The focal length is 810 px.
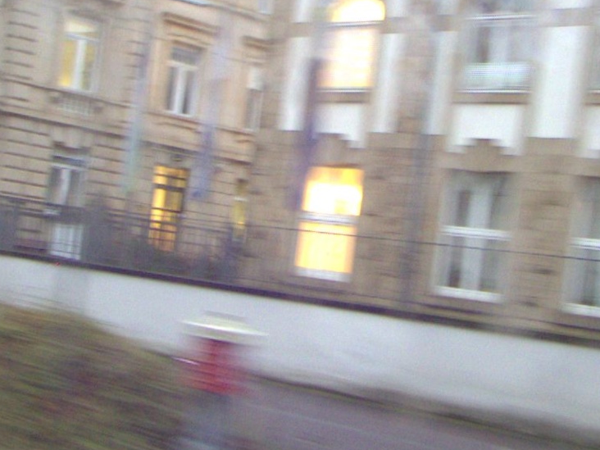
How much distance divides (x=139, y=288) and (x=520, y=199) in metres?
7.20

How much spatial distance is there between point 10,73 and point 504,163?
15.2 metres

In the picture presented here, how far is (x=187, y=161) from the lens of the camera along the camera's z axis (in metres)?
26.5

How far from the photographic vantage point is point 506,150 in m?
14.7

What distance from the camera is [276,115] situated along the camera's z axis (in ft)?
56.3

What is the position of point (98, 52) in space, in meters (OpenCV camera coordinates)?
(-1.34, -1.10, 5.43)

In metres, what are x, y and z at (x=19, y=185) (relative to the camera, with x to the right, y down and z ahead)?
(-8.17, -1.09, 23.54)

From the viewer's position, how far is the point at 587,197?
14.1 metres

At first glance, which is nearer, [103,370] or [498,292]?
[103,370]

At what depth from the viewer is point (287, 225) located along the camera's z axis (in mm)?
16863

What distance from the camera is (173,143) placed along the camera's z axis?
26036mm

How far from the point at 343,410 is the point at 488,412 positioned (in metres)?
1.49

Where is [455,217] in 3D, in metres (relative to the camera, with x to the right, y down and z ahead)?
(3.02, -0.12, 15.82)

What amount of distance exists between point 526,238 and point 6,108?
51.3 ft

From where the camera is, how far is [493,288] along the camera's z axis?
14987mm

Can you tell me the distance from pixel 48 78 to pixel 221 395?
20.6 m

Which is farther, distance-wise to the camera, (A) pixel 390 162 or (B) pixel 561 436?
(A) pixel 390 162

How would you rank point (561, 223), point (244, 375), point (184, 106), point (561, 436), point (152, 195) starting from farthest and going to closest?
1. point (184, 106)
2. point (152, 195)
3. point (561, 223)
4. point (561, 436)
5. point (244, 375)

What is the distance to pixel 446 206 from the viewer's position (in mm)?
15298

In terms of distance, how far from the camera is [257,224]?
17.1 metres

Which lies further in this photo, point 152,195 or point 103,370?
point 152,195

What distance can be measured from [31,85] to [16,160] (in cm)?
214

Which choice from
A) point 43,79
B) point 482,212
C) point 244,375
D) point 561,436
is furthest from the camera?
point 43,79
